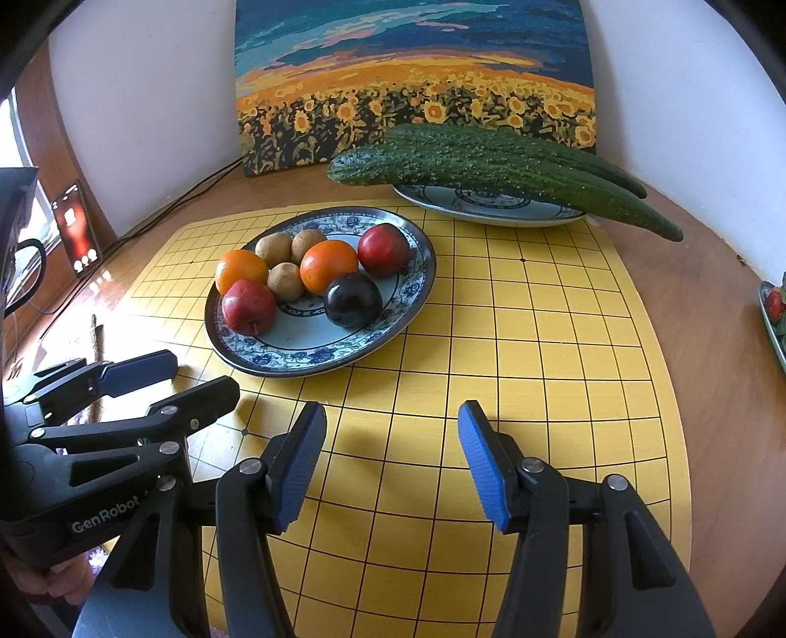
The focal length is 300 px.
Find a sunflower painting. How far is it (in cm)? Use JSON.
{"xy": [413, 79], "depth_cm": 27.6}
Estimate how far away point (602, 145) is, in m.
0.314
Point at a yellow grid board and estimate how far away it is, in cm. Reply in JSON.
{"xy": [541, 344], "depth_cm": 14.7}
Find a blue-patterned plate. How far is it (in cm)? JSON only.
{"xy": [388, 324], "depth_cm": 15.2}
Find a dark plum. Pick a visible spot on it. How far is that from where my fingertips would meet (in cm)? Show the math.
Where the fingertips would meet: pixel (396, 413), depth: about 12.9 cm
Dark plum: pixel (352, 300), depth: about 14.5 cm
Ahead = object depth - fingertip depth = 14.5 - 12.9 = 1.6 cm
Right of the fingertips: about -2.1 cm
Down from the fingertips: about -5.1 cm
Distance = sqrt(ahead^2 + right^2 + down^2) = sqrt(1.6^2 + (-2.1)^2 + (-5.1)^2) = 5.7 cm
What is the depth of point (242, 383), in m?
0.150
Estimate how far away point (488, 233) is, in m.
0.211
